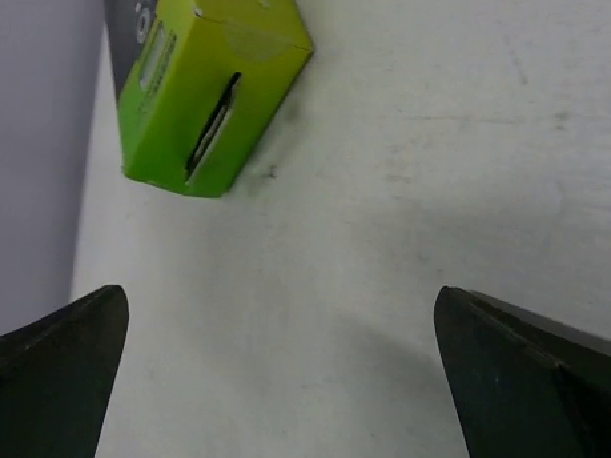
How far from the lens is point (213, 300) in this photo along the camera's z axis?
0.290 metres

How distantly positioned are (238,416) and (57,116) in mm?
467

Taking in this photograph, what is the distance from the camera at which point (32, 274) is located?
1.970ft

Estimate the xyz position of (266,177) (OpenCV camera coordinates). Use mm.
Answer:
(-18, -24, 249)

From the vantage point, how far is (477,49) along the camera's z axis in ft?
0.501

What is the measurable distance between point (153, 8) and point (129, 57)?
3.7 centimetres

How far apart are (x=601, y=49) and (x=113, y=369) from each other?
0.144 metres

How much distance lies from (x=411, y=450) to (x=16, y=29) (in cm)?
58.7

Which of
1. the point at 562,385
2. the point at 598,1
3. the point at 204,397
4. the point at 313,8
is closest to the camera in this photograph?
the point at 562,385

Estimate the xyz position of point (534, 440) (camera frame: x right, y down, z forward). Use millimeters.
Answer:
(40, 37, 93)

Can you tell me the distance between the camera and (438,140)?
0.532 ft

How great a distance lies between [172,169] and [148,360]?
18.1cm

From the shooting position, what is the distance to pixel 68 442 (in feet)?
0.357

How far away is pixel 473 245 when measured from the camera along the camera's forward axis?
0.149 meters

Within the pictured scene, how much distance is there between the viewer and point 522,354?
9.6 centimetres

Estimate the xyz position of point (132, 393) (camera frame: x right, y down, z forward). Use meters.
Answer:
(-0.134, 0.127, 0.400)

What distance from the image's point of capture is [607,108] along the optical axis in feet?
0.398

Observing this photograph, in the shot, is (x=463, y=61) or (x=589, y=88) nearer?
(x=589, y=88)

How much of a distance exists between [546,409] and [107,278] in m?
0.468

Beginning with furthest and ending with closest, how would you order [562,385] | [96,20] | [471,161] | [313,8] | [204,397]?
1. [96,20]
2. [204,397]
3. [313,8]
4. [471,161]
5. [562,385]

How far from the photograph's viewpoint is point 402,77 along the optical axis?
0.177 meters

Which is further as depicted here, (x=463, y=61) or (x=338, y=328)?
(x=338, y=328)

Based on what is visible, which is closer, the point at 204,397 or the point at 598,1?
the point at 598,1
